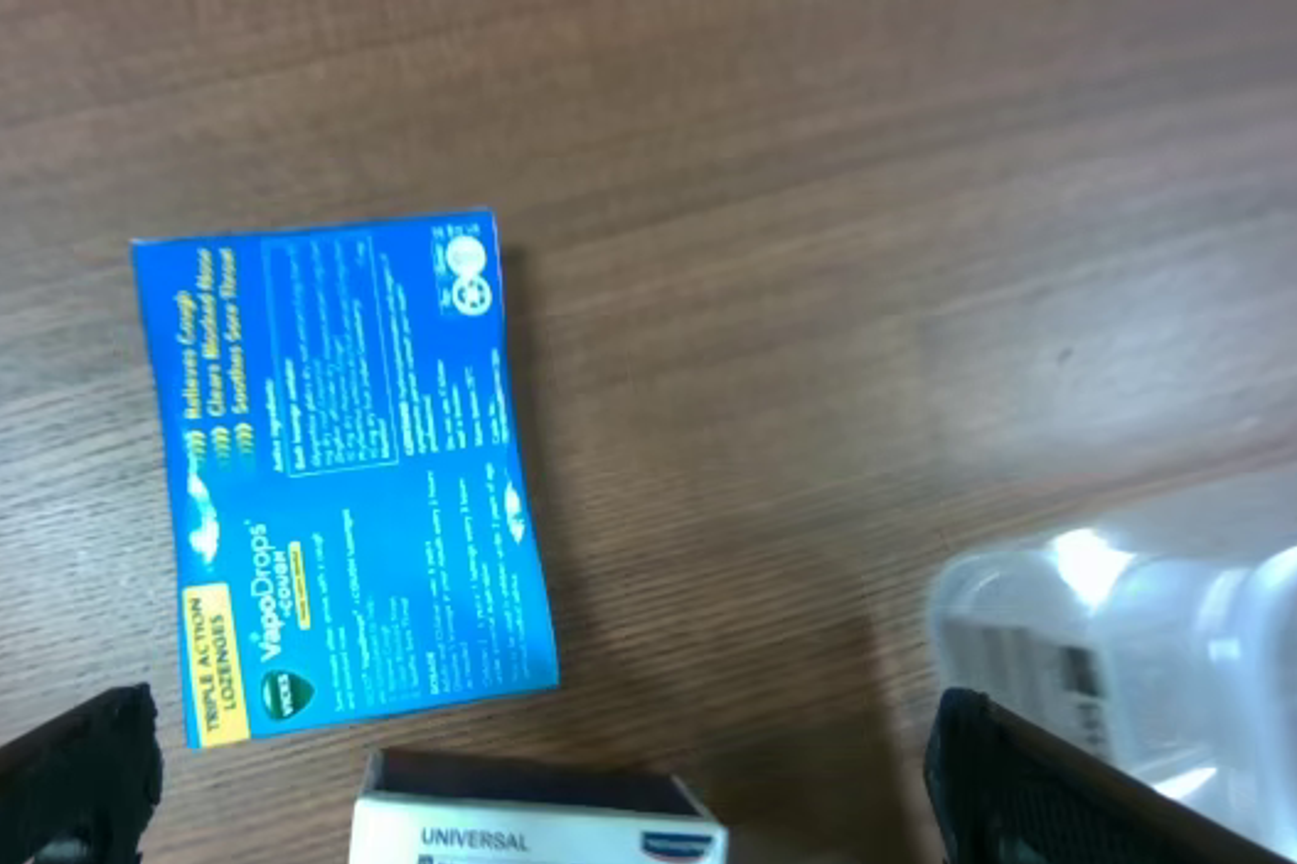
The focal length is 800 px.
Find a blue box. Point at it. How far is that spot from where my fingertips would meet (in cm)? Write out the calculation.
Where the fingertips would meet: pixel (542, 728), depth ≈ 9.5 cm
Blue box: pixel (350, 481), depth ≈ 17.9 cm
Ahead = object depth − fingertip depth = 17.9 − 9.5 = 8.4 cm
Right of the fingertips ≈ -4.4 cm
Down from the fingertips ≈ -2.6 cm
Total distance = √(ahead² + right² + down²) = √(8.4² + (-4.4)² + (-2.6)²) = 9.8 cm
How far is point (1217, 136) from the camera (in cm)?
24.9
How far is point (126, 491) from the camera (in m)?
0.203
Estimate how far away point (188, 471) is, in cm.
17.4
